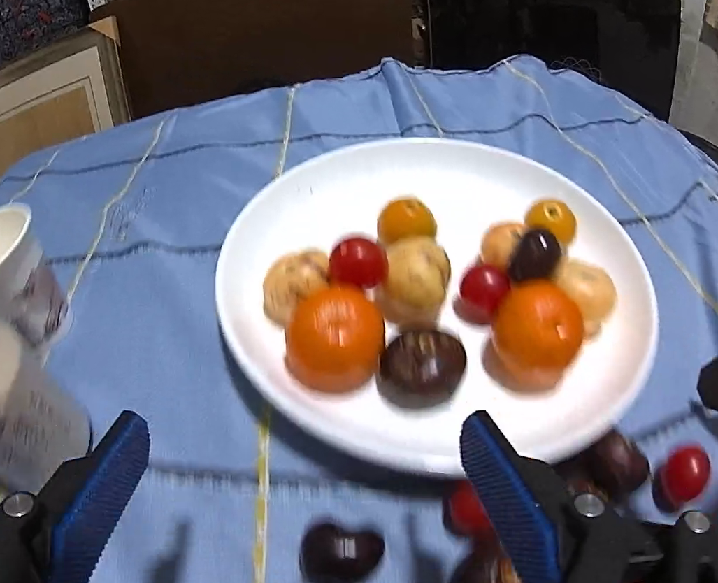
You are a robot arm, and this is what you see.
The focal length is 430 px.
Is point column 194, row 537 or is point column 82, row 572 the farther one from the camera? Point column 194, row 537
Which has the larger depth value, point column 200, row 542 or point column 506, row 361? Point column 506, row 361
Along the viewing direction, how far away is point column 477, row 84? 0.487 m
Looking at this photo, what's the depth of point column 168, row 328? 0.242 m
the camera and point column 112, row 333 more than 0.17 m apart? Yes
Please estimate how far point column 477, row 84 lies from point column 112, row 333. 0.490 m
